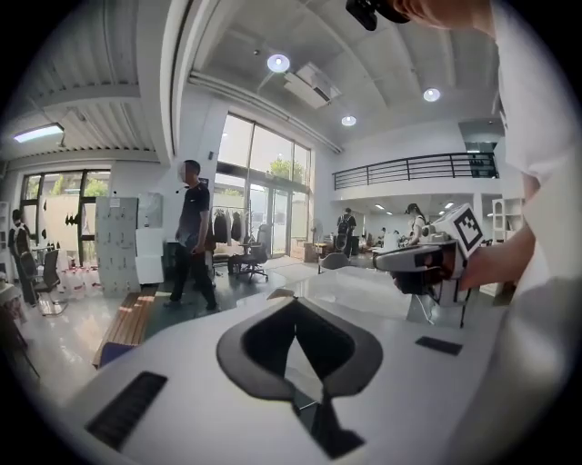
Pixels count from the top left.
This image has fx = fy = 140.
<question>How far back from the lens is pixel x=345, y=183, in metres?</question>
<answer>About 5.48 m.</answer>
<question>How far back from the lens is pixel x=407, y=283, in metres?</question>
<answer>About 0.19 m.</answer>
<question>How far back from the lens is pixel x=215, y=283, in metres?</question>
<answer>About 2.29 m.</answer>
<question>How far back from the lens is pixel x=173, y=258, in metres?</question>
<answer>About 2.27 m.</answer>
<question>How far back from the lens is pixel x=263, y=113, in metres?</question>
<answer>About 3.49 m.</answer>
<question>How far back from the lens is pixel x=293, y=146, in metres?</question>
<answer>About 4.74 m.</answer>
<question>How far back from the lens is pixel x=262, y=194, in metres?</question>
<answer>About 4.09 m.</answer>
<question>What is the Euclidean distance between pixel x=215, y=283 and pixel x=173, y=258, in metres?</question>
<answer>About 1.09 m.</answer>
